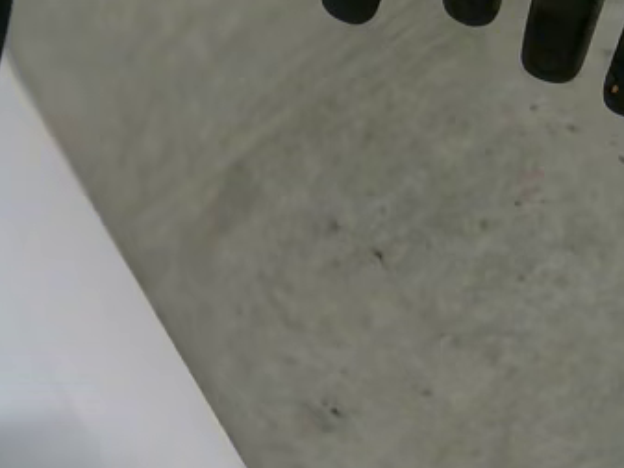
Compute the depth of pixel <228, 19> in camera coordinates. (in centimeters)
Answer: 59.8
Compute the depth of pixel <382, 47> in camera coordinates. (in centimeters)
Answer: 55.9
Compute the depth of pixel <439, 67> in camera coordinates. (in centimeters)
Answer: 54.4
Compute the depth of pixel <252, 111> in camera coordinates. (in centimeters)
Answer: 57.9
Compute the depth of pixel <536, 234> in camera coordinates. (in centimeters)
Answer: 50.5
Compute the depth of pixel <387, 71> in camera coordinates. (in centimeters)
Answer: 55.5
